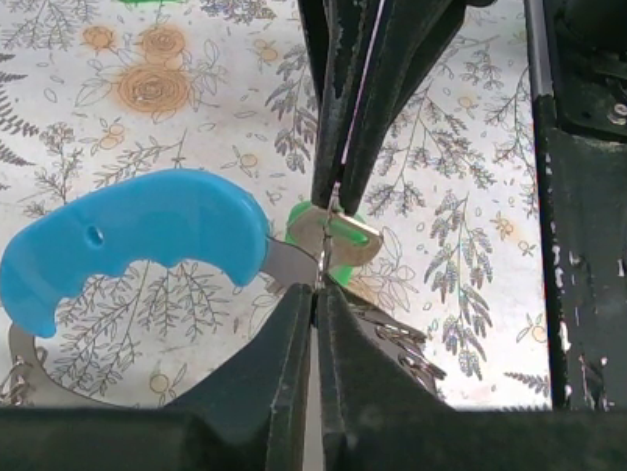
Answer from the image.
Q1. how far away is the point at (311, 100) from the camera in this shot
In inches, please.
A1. 14.4

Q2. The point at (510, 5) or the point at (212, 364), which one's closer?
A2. point at (212, 364)

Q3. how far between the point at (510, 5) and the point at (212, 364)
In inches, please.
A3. 13.7

